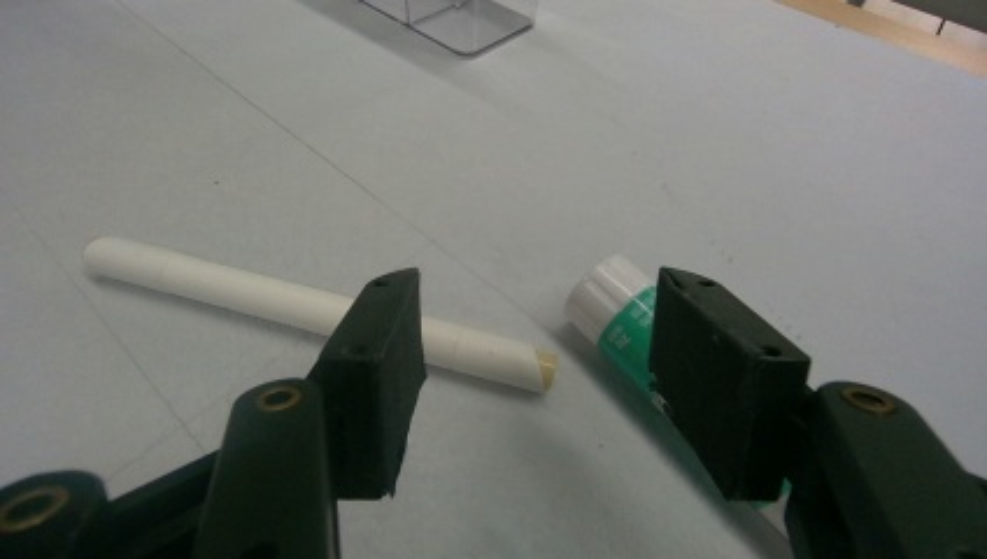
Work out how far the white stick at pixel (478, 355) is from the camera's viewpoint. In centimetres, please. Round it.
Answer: I'd say 14 cm.
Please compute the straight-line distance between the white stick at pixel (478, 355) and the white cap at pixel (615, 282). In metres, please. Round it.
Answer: I'd say 0.04 m.
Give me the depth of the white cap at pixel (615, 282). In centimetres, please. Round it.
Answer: Estimated at 14 cm.
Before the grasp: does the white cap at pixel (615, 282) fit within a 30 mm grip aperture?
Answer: Yes.
